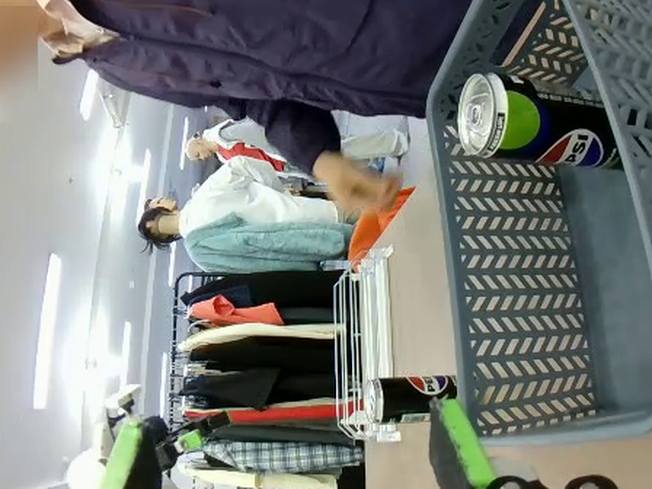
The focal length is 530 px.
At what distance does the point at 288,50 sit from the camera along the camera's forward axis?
1.963 feet

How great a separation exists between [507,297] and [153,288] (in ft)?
14.547

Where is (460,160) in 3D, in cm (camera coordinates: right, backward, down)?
(11.6, -44.0, -7.2)

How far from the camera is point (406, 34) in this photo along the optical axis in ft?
1.919

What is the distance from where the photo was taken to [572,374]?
0.392 metres

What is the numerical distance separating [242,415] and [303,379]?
31.6 centimetres

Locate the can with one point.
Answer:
[409,395]

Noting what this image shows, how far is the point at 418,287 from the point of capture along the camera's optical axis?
90.9 centimetres

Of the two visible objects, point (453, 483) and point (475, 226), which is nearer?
point (453, 483)

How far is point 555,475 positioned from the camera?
0.436 m

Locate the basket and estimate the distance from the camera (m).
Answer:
[625,317], 0.364 m

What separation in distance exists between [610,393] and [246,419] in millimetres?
1936

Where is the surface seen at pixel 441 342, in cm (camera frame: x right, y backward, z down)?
(17.5, -77.4, 14.8)

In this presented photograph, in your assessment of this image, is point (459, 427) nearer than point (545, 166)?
Yes

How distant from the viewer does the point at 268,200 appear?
6.676 feet

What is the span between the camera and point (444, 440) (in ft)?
0.403

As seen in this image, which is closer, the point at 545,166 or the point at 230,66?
the point at 545,166

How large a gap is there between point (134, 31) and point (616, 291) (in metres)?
0.594

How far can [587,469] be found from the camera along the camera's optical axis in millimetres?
388
